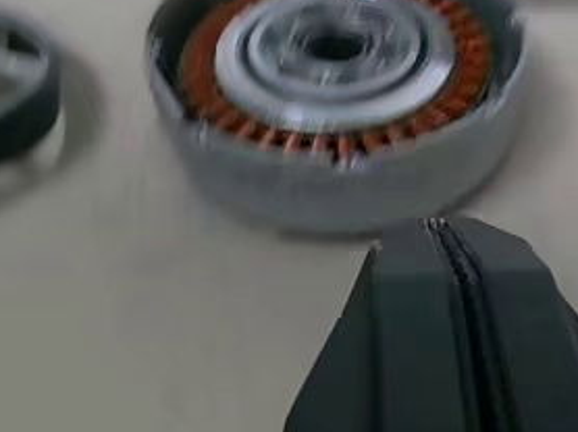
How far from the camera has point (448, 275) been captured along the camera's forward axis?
0.258ft

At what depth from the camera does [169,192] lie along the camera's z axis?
0.667 ft

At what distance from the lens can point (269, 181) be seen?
7.18 inches

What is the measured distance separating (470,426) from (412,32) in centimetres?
15.4

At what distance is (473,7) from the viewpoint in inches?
8.27

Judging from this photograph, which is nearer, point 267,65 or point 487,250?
point 487,250

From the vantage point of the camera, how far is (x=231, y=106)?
19.2cm

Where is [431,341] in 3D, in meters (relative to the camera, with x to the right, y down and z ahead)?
(0.012, 0.011, 0.071)

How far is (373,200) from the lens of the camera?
7.17 inches

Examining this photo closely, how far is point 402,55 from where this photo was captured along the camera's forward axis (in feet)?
0.653

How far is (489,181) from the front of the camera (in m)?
0.199

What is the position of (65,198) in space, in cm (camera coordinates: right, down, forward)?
(-5.5, -0.5, 20.4)

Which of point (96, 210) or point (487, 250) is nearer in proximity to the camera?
point (487, 250)

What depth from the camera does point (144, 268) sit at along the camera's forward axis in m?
0.188

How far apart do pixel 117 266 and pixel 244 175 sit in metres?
0.035

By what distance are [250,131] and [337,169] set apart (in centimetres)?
2.4

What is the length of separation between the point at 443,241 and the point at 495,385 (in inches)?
0.87

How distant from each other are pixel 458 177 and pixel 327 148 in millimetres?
32

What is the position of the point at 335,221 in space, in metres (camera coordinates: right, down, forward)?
(0.011, 0.001, 0.187)

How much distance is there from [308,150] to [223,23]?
0.048 m
